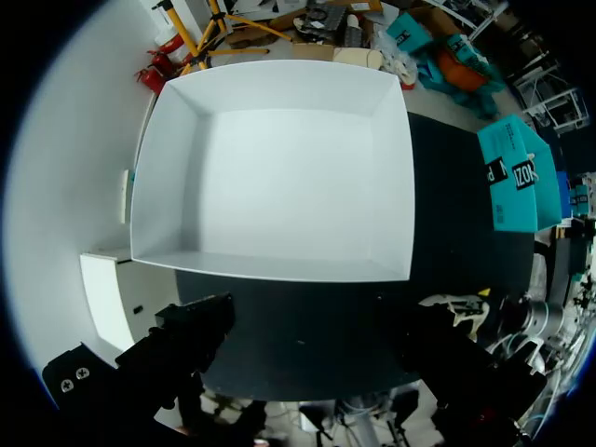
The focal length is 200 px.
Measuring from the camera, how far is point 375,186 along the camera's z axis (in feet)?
1.086

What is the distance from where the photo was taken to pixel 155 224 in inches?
10.30

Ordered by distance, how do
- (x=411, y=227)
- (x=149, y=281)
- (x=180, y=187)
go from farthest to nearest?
(x=149, y=281), (x=180, y=187), (x=411, y=227)

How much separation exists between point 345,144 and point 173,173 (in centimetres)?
32.7

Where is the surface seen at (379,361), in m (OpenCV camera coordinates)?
(0.174, 0.304, 0.349)

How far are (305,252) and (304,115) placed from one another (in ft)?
0.872

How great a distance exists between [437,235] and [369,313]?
0.217 meters

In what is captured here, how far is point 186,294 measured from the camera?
0.343 m

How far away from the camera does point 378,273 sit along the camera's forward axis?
235 millimetres

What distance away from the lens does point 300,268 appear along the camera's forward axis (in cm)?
26.2

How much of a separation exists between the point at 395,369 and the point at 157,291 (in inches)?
53.23

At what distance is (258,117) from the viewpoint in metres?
0.341

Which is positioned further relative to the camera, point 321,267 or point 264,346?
point 264,346

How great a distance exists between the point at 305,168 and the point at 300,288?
0.217 m

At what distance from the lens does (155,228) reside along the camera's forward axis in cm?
26.2

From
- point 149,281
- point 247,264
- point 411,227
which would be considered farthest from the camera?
point 149,281

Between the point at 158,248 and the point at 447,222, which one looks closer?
the point at 158,248

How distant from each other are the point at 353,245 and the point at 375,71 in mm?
296

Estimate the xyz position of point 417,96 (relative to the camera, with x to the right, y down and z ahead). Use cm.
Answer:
(87.9, -101.5, 106.6)

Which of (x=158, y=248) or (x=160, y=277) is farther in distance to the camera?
(x=160, y=277)

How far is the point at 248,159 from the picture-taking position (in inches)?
13.46

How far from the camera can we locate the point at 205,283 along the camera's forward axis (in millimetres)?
343

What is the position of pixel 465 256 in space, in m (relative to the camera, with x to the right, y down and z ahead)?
(0.386, 0.067, 0.348)
